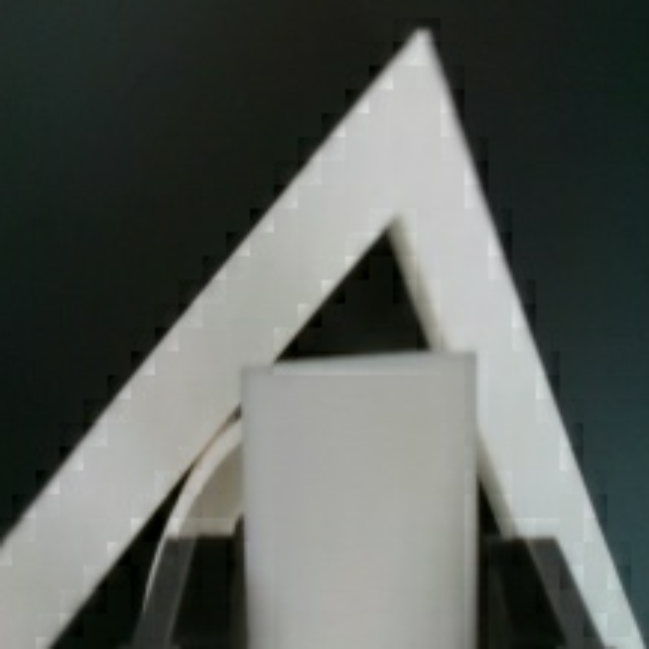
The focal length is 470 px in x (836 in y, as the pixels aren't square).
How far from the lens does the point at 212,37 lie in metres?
0.152

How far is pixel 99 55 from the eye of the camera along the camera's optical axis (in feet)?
0.497

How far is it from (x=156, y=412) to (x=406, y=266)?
0.077 metres

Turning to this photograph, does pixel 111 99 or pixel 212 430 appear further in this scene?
pixel 111 99

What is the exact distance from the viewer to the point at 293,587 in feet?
0.255

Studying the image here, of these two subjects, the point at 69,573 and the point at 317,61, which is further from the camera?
the point at 317,61

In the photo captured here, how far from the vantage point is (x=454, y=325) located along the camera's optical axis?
130 mm

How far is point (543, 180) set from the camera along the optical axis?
159mm

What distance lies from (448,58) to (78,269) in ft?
0.418

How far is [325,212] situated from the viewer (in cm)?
12.8

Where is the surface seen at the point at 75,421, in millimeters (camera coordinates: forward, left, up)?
(158, 83, -18)

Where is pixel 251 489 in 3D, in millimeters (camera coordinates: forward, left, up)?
(78, 12, -15)

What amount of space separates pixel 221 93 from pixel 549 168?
110 mm

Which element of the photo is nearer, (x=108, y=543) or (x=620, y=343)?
(x=108, y=543)

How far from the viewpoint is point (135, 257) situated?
0.155 metres

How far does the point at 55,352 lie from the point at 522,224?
15.8 cm

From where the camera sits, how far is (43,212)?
154mm

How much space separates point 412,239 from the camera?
129mm

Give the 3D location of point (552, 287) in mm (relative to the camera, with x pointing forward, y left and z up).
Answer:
(161, -78, 7)

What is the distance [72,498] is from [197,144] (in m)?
0.070

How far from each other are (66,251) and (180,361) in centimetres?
5.5

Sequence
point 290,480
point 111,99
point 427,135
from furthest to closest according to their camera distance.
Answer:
point 111,99, point 427,135, point 290,480

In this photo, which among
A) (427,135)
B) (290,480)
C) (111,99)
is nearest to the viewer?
(290,480)
